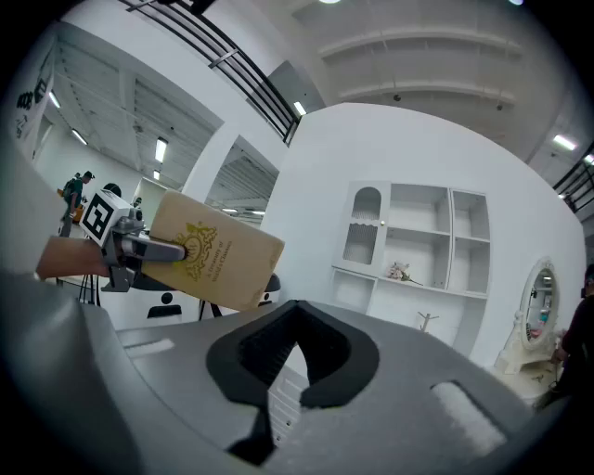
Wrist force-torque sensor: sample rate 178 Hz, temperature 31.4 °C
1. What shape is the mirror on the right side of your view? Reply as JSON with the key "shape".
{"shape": "oval"}
2. The surface at [382, 197] is how far from the camera? Measure in cm.
80.3
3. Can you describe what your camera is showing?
A gripper on the left holds a tan book with a gold emblem in a bright white room, with white shelves on the wall, a vanity mirror to the right and a few people around the edges.
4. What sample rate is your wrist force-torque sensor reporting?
It is reporting a sample rate of 178 Hz.
5. Can you measure the surface at [381, 234] to the book @ [214, 250]? Measure in cm.
83.7
6. Give me the range from the camera to the book @ [214, 250]. Measure in cm.
19.6
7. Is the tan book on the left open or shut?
It is shut.
